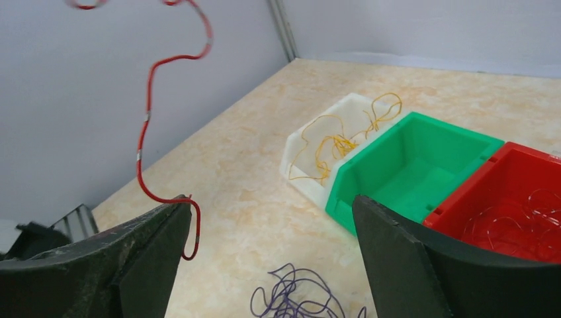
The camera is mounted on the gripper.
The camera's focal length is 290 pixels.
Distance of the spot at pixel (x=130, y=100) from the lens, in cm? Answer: 68.3 cm
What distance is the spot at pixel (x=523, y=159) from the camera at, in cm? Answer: 29.4 cm
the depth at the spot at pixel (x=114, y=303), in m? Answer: 0.080 m
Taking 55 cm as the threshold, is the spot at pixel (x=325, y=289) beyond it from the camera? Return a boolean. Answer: False
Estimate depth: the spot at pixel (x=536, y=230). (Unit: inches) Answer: 11.9 in
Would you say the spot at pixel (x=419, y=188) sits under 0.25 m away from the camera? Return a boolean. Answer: False
